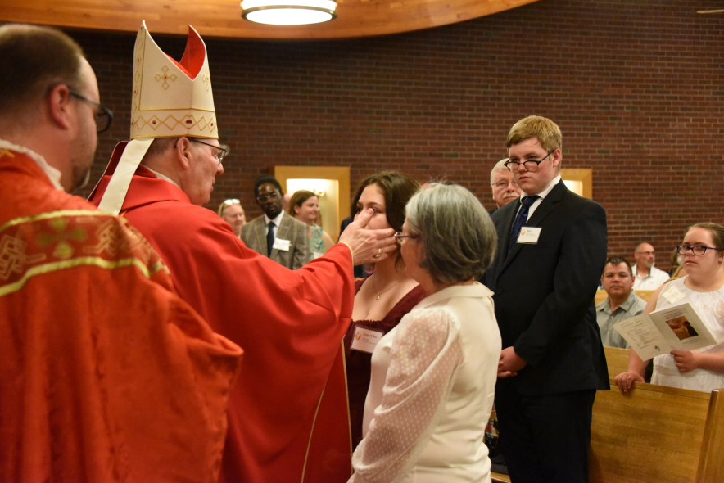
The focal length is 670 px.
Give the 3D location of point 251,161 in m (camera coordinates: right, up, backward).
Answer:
(-1.33, 0.96, -8.09)

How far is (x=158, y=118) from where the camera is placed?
197 cm

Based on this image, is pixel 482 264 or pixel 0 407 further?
pixel 482 264

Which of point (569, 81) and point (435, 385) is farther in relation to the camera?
point (569, 81)

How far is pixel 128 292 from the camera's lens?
110 centimetres

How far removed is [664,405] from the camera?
2.54 m

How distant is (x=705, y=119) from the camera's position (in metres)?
9.57

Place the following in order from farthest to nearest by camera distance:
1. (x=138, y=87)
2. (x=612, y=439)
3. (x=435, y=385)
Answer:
(x=612, y=439), (x=138, y=87), (x=435, y=385)

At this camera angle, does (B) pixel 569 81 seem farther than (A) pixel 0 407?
Yes

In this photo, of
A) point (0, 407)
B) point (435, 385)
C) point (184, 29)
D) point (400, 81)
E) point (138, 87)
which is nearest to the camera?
point (0, 407)

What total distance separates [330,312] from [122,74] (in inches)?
260

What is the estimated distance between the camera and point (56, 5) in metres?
6.69

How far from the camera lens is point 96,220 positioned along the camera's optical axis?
1079 millimetres

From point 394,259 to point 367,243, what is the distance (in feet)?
0.81

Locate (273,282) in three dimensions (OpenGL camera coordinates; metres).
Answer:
(-0.24, -0.11, -1.78)

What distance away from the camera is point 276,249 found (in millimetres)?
5502

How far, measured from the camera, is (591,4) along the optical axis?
9123 millimetres

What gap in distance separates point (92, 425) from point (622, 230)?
362 inches

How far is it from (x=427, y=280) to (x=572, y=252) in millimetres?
996

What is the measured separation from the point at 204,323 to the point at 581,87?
8.87m

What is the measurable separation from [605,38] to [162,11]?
5.85m

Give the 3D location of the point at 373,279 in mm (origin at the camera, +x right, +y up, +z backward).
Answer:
(43, -136, -2402)

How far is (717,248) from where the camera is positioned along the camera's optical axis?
10.5 feet
